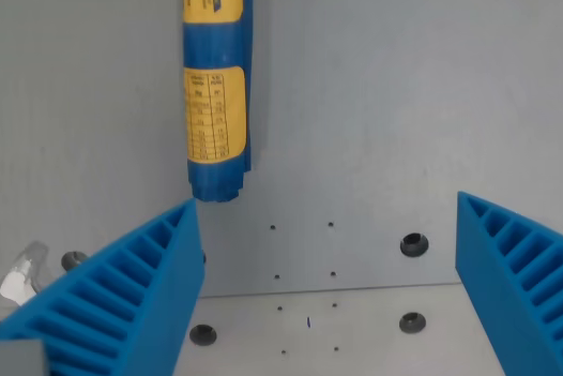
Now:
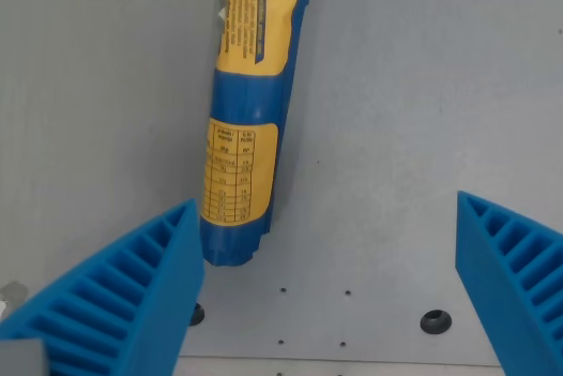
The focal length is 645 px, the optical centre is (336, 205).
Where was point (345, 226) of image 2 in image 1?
[319, 161]
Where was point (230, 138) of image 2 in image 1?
[202, 82]
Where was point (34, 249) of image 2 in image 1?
[48, 209]
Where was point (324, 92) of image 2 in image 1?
[284, 38]
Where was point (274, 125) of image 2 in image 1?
[240, 68]
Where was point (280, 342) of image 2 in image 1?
[277, 277]
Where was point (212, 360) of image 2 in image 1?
[217, 300]
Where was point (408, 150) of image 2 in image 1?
[366, 84]
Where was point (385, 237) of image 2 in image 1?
[357, 168]
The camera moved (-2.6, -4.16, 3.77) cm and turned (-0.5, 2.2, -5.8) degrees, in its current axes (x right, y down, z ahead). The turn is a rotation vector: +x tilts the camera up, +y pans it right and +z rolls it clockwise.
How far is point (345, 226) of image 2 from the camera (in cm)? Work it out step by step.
Same point in image 1: (319, 161)
Lens distortion: small
Corrected for the turn = (319, 161) rotated by (0.5, -2.2, 5.8) degrees = (299, 153)
Parallax in y = 153 - 226 = -73 px
Pixels from centre = 153 - 205 = -52 px
Depth = (focal length · move down - pixels from centre · move ahead) / parallax = (645 · (-4.16) - (-52) · 3.77) / (-73) = (-2683.2 - (-196.04)) / (-73) = -2487.16 / (-73) = 34.1 cm
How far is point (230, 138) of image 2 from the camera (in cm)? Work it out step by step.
Same point in image 1: (202, 82)
Lens distortion: small
Corrected for the turn = (202, 82) rotated by (0.5, -2.2, 5.8) degrees = (189, 61)
Parallax in y = 61 - 138 = -77 px
Pixels from centre = 61 - 205 = -144 px
Depth = (focal length · move down - pixels from centre · move ahead) / parallax = (645 · (-4.16) - (-144) · 3.77) / (-77) = (-2683.2 - (-542.88)) / (-77) = -2140.32 / (-77) = 27.8 cm
